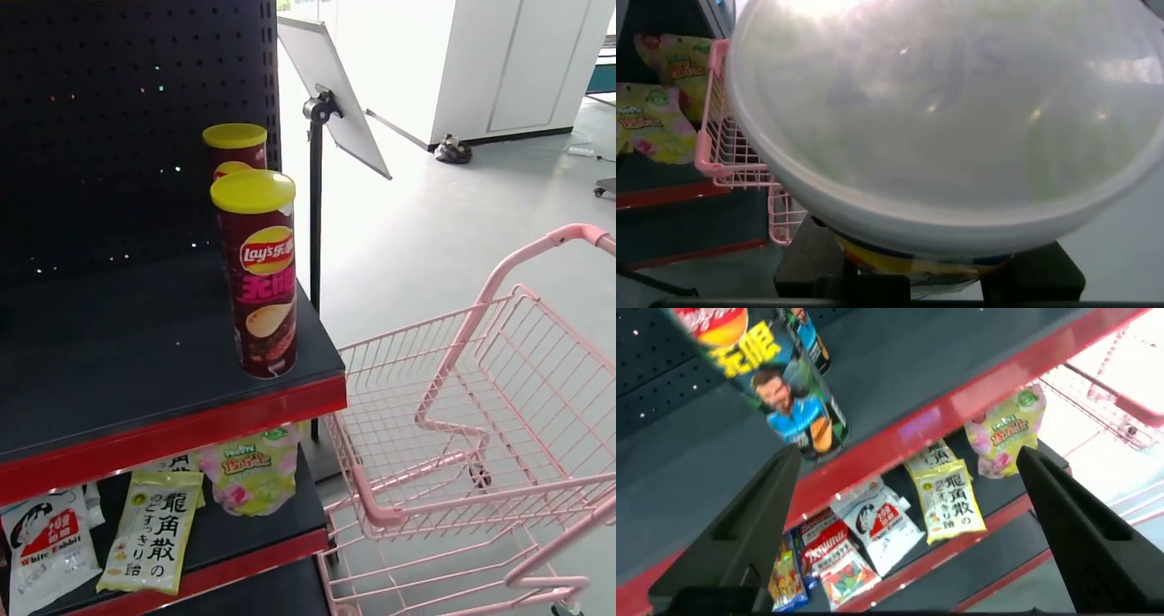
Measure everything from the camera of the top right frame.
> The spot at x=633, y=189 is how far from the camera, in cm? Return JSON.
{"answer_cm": 62.7}
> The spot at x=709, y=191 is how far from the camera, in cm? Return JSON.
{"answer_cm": 67.7}
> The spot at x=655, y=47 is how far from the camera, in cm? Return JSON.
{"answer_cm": 59.9}
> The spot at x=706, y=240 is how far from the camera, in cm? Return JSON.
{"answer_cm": 95.4}
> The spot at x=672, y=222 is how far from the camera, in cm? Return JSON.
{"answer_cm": 96.0}
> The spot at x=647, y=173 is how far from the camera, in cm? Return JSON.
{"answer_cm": 64.6}
